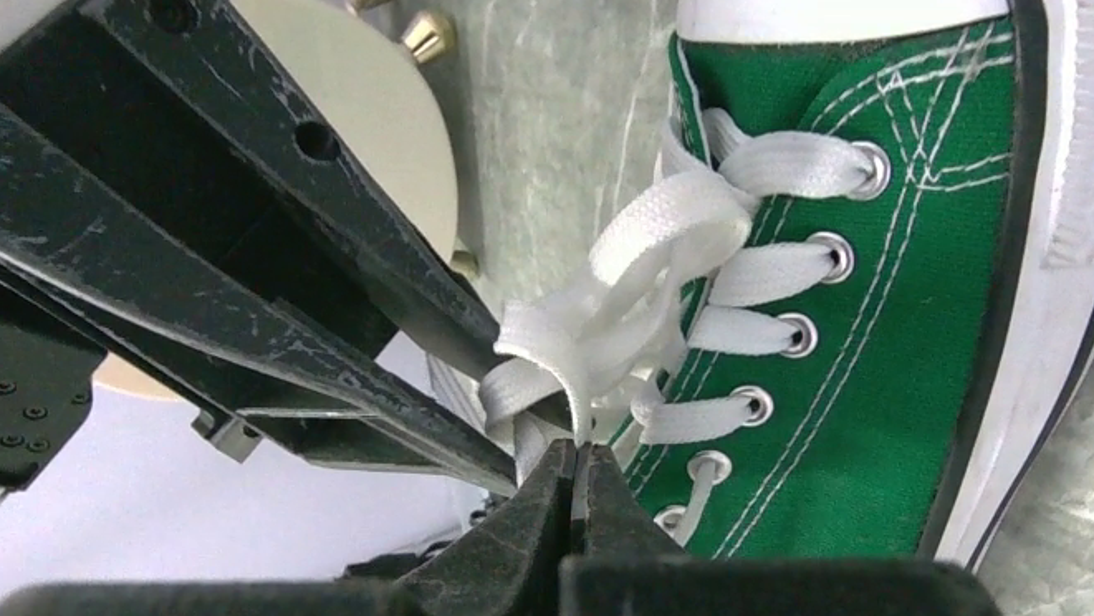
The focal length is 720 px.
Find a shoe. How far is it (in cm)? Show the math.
Location: (816, 338)
Opposite edges: (671, 125), (1093, 350)
Span in the image = √((1093 − 671)² + (350 − 125)²) = 478 px
True span ≈ 8.6 cm
Depth = focal length × true span / span in the image = 720 × 8.6 / 478 = 13.0 cm
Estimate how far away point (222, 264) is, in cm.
16.2
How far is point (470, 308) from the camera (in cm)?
14.9
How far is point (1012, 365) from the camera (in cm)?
12.0
